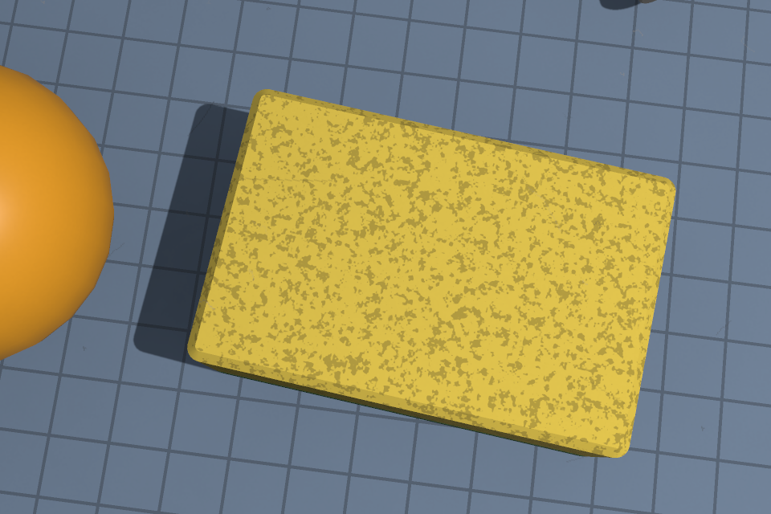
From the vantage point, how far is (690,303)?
25.4cm

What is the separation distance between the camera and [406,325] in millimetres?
215

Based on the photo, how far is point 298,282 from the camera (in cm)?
21.7

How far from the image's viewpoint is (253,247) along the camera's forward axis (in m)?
0.218

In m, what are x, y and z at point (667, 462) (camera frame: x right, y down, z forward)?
(0.068, 0.050, 0.247)

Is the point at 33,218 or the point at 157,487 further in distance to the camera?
the point at 157,487

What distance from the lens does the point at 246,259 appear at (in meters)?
0.218

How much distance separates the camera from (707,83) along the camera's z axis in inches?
10.42

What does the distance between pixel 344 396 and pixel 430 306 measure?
2.7cm

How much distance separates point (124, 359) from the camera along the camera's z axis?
250mm

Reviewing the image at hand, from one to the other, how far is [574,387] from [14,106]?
128 millimetres

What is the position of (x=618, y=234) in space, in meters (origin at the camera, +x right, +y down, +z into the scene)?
(0.050, -0.005, 0.219)

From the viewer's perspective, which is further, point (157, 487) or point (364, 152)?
point (157, 487)

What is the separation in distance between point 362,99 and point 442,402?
8.9 cm

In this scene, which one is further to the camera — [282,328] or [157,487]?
[157,487]

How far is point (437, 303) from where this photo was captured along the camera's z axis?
21.6 centimetres

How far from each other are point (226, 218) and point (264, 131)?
21mm

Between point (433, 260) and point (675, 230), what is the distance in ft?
0.244

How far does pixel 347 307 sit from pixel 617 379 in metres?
0.058

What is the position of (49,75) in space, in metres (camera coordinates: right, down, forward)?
(-0.087, -0.047, 0.264)

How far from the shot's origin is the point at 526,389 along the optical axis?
0.699 ft
